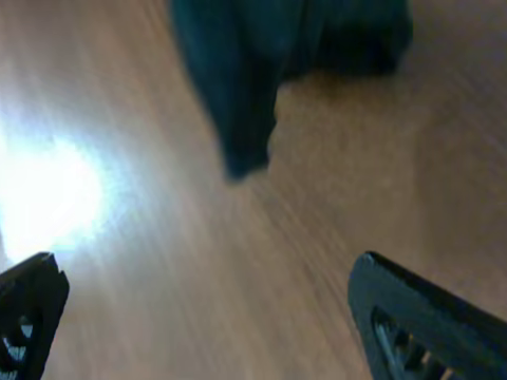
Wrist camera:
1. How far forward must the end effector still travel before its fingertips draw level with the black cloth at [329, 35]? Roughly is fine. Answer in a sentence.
To be level with the black cloth, the gripper must still advance 26 centimeters.
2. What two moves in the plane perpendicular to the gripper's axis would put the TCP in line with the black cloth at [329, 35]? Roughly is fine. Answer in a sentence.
The alignment correction needed for the black cloth at [329, 35] in the gripper frame is 11 centimeters right and 7 centimeters up.
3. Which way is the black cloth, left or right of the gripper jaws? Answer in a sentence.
From the hand's current position, the black cloth is to the right.
